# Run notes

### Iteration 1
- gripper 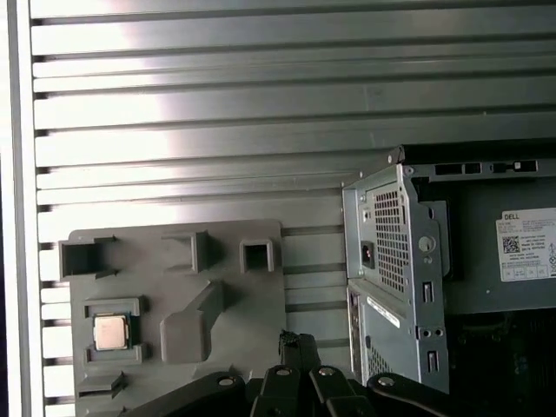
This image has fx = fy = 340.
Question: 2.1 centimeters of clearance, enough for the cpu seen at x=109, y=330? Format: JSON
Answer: {"estimate": false}


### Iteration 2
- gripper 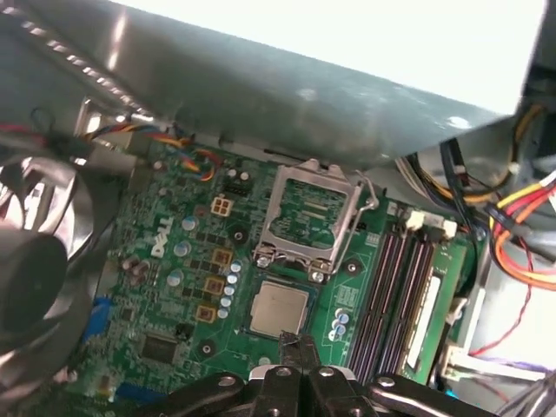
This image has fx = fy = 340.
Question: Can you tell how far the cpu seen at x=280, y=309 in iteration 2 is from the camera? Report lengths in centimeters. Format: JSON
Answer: {"estimate_cm": 21.4}

